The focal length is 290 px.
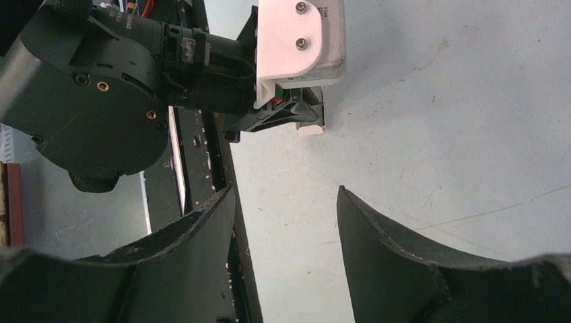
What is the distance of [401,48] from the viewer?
0.31 m

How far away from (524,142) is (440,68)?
10.2cm

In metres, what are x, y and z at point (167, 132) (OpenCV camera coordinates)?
(-0.059, -0.014, 0.141)

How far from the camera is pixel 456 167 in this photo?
0.28m

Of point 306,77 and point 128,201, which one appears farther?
point 128,201

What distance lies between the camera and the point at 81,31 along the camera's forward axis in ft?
0.46

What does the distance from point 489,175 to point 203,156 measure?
328mm

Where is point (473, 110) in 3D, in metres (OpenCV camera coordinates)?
(0.178, -0.050, 0.277)

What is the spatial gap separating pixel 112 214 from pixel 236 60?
38.0 cm

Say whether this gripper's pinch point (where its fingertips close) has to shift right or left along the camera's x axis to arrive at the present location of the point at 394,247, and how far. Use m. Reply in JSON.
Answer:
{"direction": "right", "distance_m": 0.029}

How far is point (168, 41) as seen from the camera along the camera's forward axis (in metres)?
0.19

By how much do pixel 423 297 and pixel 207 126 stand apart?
14.94 inches

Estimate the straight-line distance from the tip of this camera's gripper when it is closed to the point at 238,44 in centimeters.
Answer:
12.4

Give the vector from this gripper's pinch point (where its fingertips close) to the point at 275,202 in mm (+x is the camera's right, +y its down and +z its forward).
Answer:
(-14, 33, 201)

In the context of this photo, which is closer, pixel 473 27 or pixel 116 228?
pixel 473 27

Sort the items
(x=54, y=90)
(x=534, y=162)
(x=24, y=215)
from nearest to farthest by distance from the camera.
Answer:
(x=54, y=90)
(x=534, y=162)
(x=24, y=215)

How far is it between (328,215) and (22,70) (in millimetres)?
277

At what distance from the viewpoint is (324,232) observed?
12.79 inches

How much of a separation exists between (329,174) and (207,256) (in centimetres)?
24.3

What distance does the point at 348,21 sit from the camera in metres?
0.33

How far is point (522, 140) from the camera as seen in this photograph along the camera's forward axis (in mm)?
260

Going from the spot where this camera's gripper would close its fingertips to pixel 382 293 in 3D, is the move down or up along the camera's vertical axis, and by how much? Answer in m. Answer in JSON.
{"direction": "down", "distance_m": 0.019}

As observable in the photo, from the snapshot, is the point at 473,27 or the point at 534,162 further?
the point at 473,27

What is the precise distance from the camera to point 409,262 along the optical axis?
62 mm

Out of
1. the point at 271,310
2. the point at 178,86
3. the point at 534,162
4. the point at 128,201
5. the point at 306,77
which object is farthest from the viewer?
the point at 128,201

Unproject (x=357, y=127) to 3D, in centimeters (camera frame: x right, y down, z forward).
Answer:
(7.7, -3.7, 31.8)

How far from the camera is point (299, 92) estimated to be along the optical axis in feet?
0.65
